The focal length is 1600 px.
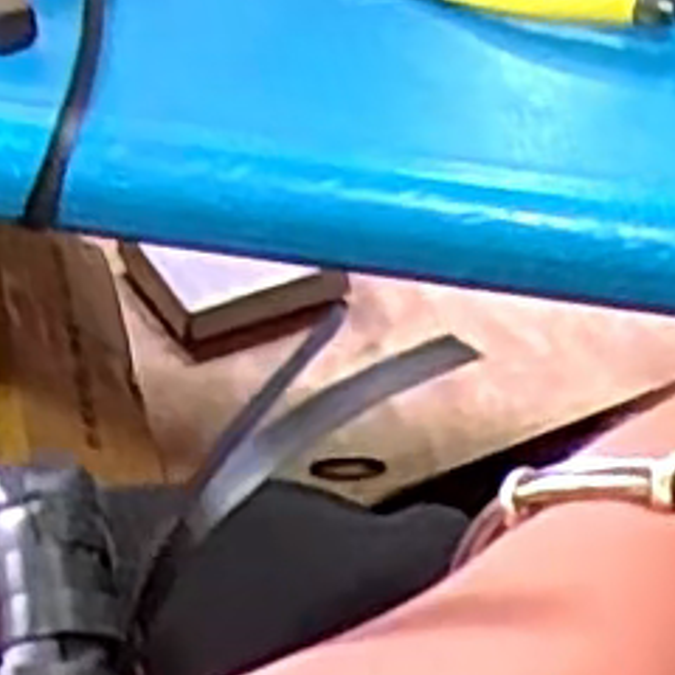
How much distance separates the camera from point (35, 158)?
601 mm

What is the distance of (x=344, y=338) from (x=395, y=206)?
0.53 m

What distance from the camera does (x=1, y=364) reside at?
91.6 cm

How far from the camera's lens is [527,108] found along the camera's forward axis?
2.012 feet

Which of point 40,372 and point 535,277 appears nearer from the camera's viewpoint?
point 535,277

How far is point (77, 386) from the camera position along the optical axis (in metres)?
0.94

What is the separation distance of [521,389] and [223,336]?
0.680ft

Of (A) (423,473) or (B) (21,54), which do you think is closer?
(B) (21,54)

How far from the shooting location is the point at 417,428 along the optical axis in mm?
1068

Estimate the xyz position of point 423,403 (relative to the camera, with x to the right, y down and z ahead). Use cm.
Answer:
(5.7, 4.4, 106.0)

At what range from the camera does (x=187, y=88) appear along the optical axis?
61.4 centimetres

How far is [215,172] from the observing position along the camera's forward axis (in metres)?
0.58

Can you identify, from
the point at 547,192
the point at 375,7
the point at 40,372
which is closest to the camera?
the point at 547,192

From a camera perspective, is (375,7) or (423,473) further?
(423,473)

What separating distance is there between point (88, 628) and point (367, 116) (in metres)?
0.39

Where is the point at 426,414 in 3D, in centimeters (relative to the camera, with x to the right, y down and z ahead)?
(5.9, 5.2, 106.8)

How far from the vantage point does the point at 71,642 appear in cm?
24.4

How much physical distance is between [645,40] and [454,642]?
1.635 ft

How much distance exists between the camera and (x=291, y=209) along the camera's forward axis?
578mm

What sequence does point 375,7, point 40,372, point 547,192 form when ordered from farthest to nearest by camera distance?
1. point 40,372
2. point 375,7
3. point 547,192

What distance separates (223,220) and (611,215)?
0.14 meters

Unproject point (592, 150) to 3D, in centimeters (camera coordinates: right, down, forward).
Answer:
(9.3, -6.9, 58.8)

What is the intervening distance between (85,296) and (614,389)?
0.36m
